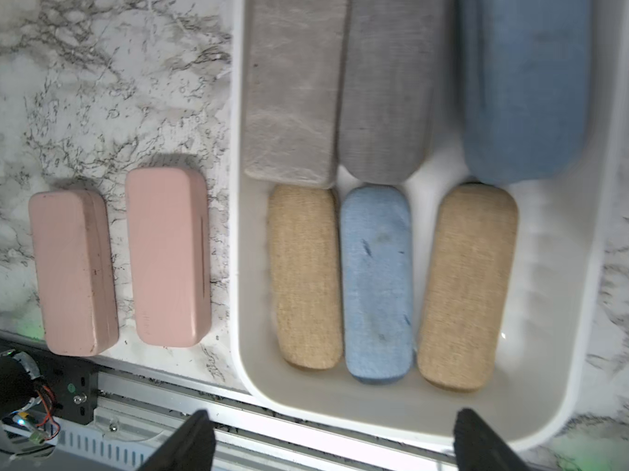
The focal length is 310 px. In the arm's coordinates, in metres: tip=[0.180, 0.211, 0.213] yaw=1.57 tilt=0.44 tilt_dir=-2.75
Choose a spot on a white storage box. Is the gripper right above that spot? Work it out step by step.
White storage box: pixel (526, 399)
Going straight down, the gripper lands at: (373, 309)
Error right in the image ~ 0.119 m
Error up in the image ~ -0.061 m
Image right, in the arm's axes = (cos(yaw), sin(yaw)) = (cos(1.57), sin(1.57)) = (0.001, 1.000)
Image up, in the arm's axes = (-sin(yaw), cos(yaw)) = (-1.000, 0.001)
Move = error right * image right + error up * image up = 0.119 * (0.001, 1.000) + (-0.061) * (-1.000, 0.001) = (0.061, 0.119) m
New position = tip + move = (0.180, 0.211) + (0.061, 0.119) = (0.241, 0.330) m
Distance to move = sqrt(0.061**2 + 0.119**2) = 0.134 m
Lined up (within 0.02 m)? 0.134 >= 0.02, so no
